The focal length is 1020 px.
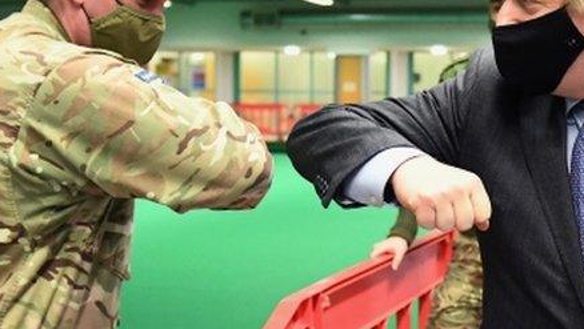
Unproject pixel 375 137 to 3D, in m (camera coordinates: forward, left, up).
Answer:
(1.51, -0.12, 0.04)

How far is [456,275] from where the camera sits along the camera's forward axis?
3543 millimetres

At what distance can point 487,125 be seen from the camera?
5.33 feet

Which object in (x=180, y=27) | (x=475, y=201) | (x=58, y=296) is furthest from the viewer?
(x=180, y=27)

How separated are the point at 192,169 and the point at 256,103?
94.2 feet

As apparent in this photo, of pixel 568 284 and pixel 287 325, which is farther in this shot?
pixel 287 325

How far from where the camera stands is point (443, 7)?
83.5 feet

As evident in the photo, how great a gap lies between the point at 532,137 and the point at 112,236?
91cm

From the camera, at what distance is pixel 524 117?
1.58m

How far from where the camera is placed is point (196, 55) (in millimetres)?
31932

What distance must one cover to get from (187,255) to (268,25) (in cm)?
1871

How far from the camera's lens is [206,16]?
28.8 m

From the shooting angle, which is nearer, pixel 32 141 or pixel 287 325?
pixel 32 141

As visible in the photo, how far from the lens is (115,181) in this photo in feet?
5.81

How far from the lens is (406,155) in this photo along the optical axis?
144 cm

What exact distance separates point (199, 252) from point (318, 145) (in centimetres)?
846

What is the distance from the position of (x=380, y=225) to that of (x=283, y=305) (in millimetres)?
9745

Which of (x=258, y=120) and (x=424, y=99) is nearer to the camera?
(x=424, y=99)

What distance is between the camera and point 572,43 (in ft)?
4.73

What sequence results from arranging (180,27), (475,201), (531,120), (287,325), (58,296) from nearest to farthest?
(475,201)
(531,120)
(58,296)
(287,325)
(180,27)

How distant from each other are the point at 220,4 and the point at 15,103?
27178 mm

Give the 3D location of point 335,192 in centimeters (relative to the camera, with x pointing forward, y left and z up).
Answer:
(152, -6, -4)

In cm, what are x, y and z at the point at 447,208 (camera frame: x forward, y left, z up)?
(132, -20, -6)
